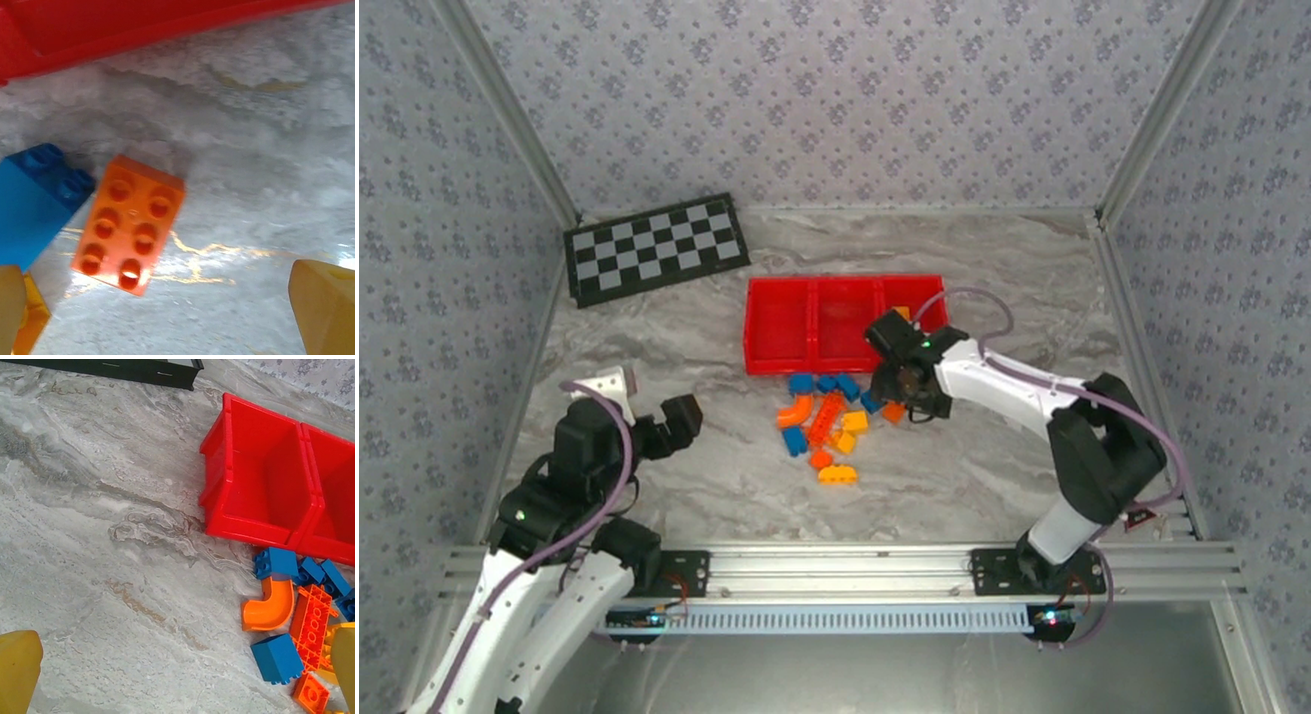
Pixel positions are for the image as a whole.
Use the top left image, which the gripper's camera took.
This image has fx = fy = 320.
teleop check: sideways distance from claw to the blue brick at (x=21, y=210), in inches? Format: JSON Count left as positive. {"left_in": 1.9}
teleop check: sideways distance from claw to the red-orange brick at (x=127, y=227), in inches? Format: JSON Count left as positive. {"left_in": 0.4}
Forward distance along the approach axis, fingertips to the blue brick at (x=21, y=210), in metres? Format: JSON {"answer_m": 0.026}
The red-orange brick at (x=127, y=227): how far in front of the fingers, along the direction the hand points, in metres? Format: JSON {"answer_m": 0.032}
